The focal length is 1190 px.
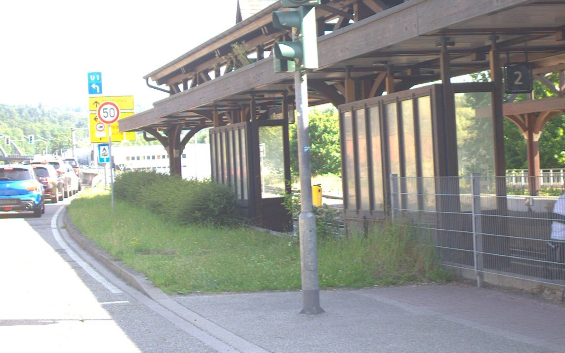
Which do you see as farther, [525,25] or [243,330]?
[525,25]

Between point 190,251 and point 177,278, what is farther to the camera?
point 190,251

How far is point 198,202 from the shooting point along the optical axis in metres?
22.9

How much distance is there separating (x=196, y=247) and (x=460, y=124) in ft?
15.8

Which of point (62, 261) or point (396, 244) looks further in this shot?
point (62, 261)

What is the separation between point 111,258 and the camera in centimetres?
1734

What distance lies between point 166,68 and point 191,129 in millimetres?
2510

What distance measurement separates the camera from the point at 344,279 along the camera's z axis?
44.5ft

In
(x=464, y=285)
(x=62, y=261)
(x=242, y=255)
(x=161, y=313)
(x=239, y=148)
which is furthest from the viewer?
(x=239, y=148)

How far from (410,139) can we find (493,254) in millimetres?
1995

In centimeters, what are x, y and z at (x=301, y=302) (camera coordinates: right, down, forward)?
(19, 129, 1226)

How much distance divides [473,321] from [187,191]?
591 inches

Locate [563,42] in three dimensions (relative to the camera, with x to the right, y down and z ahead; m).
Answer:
(3.76, -1.79, 15.89)

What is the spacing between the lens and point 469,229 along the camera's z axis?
14.7 metres

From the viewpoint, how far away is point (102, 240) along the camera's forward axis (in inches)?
806

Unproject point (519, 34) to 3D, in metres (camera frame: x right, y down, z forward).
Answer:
(2.84, -1.69, 14.27)

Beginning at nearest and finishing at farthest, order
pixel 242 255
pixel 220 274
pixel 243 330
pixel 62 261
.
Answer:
pixel 243 330, pixel 220 274, pixel 242 255, pixel 62 261

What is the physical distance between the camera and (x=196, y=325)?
1095 cm

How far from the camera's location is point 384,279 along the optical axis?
534 inches

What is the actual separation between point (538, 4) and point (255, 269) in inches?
194

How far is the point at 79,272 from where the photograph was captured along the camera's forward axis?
52.9 feet

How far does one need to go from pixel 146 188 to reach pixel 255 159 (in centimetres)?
829

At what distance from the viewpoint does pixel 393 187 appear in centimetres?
1650
